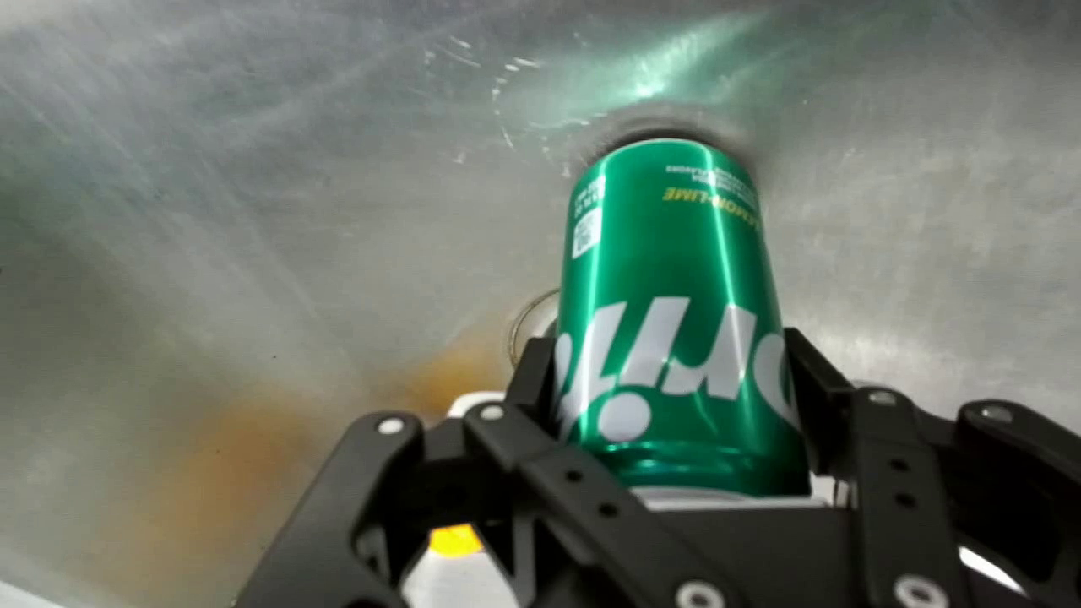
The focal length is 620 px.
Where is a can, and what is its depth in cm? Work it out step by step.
Location: (670, 270)
Opposite edges: (556, 342), (777, 309)
Size in pixels = √((777 - 556)² + (342 - 309)²) = 223 px
Actual size ≈ 4.9 cm
Depth = focal length × actual size / size in pixels = 620 × 4.9 / 223 = 13.6 cm
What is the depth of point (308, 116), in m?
0.182
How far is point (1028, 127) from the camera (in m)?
0.143
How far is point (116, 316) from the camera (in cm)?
21.6
